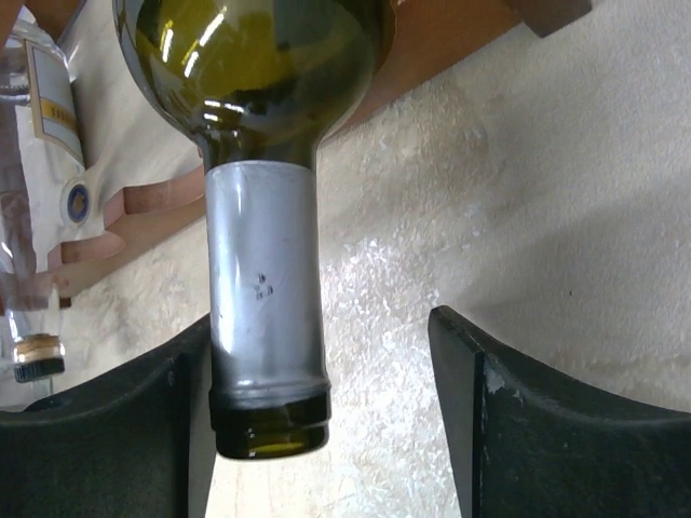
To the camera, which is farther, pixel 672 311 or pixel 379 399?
pixel 379 399

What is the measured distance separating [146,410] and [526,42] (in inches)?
5.58

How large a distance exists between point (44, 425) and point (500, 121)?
0.141m

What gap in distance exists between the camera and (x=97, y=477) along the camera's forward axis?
6.2 cm

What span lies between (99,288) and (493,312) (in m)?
0.309

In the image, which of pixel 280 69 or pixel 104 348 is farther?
pixel 104 348

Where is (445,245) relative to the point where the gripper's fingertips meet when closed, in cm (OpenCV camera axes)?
(3.8, -2.2, 1.2)

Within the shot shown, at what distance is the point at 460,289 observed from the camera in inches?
6.21

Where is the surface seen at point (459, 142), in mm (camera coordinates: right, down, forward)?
(38, -39, 157)

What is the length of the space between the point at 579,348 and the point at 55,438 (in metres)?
0.129

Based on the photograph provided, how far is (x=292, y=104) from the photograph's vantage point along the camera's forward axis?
0.104 m

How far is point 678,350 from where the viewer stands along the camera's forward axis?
119mm

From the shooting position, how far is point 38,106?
12.60 inches

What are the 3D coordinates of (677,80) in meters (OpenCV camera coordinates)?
(0.083, -0.045, 0.118)

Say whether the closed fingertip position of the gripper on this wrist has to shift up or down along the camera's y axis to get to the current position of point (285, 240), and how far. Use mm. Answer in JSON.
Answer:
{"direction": "up", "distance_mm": 22}

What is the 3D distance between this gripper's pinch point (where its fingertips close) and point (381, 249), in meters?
0.041

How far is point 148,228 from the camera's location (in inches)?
10.04

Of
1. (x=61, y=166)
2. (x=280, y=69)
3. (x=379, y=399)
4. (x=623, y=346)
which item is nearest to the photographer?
(x=280, y=69)

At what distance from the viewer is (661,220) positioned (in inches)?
4.76

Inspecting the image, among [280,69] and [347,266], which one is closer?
[280,69]

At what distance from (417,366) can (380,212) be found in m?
0.059

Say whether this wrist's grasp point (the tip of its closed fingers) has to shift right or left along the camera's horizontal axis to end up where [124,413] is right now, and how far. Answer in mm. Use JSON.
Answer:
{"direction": "left", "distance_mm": 30}

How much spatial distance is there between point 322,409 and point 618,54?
120mm

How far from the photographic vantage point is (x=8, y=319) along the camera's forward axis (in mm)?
306

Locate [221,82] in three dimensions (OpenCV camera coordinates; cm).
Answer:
(-2.7, -3.8, 10.0)

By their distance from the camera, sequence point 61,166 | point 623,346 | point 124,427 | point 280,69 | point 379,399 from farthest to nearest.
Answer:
point 61,166
point 379,399
point 623,346
point 280,69
point 124,427

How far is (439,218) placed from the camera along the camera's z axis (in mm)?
162
